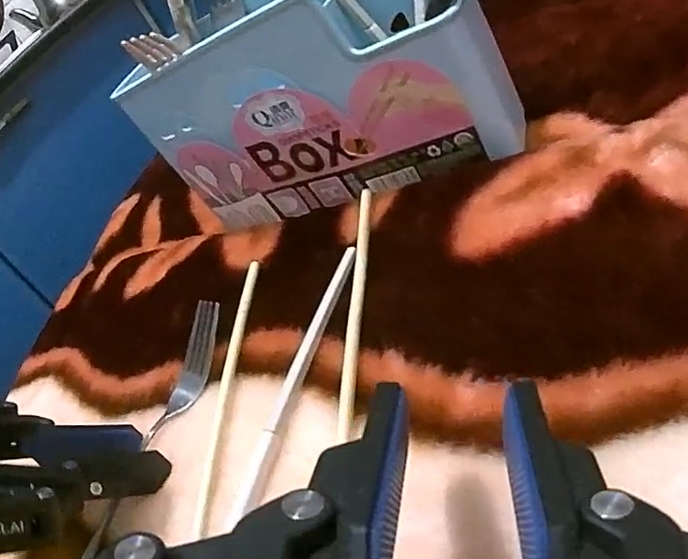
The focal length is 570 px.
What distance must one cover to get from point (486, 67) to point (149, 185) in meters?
0.349

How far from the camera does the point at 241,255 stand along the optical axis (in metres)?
0.299

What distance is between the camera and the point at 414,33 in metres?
0.207

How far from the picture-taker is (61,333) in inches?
15.19

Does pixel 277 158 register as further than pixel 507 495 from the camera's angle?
Yes

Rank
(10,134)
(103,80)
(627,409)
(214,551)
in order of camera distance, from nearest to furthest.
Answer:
1. (214,551)
2. (627,409)
3. (10,134)
4. (103,80)

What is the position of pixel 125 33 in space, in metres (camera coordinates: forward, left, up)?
(0.706, 0.325, 0.339)

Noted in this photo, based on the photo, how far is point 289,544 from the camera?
0.074m

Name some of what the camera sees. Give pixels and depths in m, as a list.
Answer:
- box [359, 98]: 0.235 m
- chopsticks [354, 309]: 0.214 m

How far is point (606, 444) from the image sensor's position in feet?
0.423

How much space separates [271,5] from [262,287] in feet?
0.417

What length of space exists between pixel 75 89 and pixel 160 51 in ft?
1.854

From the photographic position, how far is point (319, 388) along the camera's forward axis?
0.202 meters

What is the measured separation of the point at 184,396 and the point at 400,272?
11.5cm

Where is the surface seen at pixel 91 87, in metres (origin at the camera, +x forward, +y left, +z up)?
(0.705, 0.367, 0.259)

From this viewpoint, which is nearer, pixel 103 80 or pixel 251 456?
pixel 251 456

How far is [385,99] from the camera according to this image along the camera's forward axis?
0.764ft

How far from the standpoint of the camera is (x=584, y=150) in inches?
8.19
